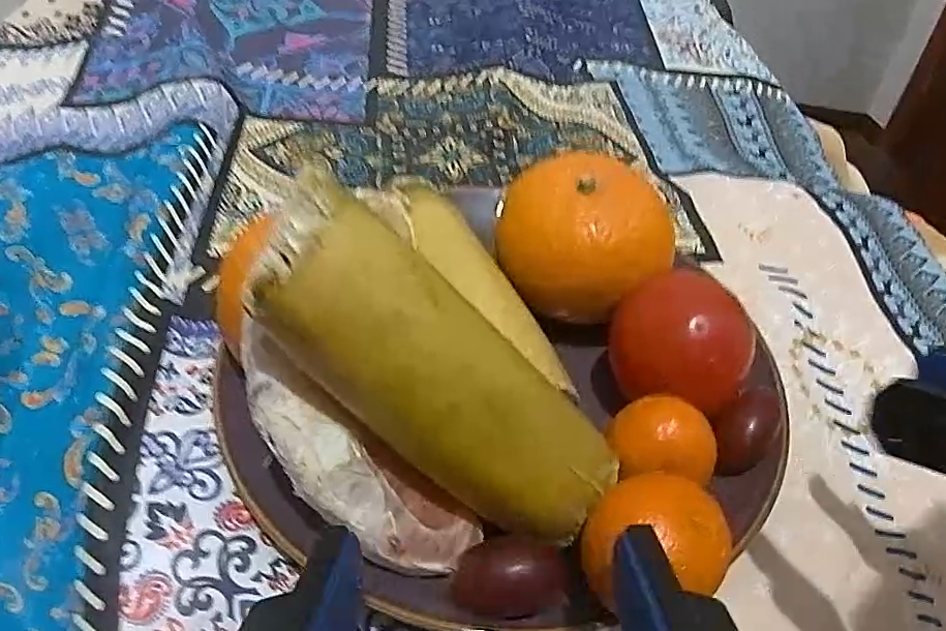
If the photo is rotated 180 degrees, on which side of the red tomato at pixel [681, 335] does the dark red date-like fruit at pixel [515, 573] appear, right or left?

right

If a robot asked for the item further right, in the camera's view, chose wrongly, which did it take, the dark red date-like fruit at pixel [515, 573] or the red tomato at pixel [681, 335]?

the dark red date-like fruit

